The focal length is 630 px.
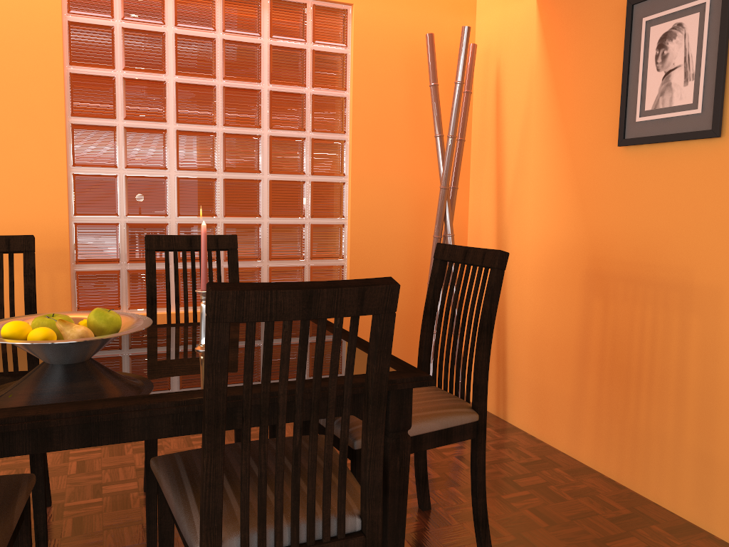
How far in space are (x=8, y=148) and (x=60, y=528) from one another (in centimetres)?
126

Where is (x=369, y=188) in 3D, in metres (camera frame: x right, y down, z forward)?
(0.02, -0.36, 2.70)

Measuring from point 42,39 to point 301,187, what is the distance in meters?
1.05

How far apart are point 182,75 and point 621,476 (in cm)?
210

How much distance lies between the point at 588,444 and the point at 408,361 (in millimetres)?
897

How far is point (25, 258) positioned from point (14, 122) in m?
0.66

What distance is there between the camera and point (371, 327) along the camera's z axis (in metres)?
0.97

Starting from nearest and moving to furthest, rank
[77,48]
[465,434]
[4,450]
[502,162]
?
[4,450]
[465,434]
[77,48]
[502,162]

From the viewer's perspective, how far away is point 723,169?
172cm

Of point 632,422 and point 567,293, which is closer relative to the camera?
point 632,422

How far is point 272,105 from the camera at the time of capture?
8.27 ft

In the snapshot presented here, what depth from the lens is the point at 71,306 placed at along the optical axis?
2.30 m

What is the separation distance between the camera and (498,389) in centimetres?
272

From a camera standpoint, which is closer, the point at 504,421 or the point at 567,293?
the point at 567,293

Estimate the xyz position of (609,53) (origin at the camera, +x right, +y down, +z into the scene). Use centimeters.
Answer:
(81, -73, 209)

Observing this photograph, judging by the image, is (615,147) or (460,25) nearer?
(615,147)

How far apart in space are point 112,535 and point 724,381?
1723mm

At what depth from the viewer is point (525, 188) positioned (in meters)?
2.52

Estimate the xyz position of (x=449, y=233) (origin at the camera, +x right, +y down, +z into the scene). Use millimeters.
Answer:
(342, -159, 2538)

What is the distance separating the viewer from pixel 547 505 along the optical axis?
194cm

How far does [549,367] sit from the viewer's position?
2.41 meters

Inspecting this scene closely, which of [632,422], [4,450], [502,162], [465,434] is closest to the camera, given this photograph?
[4,450]

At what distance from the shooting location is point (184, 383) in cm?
116
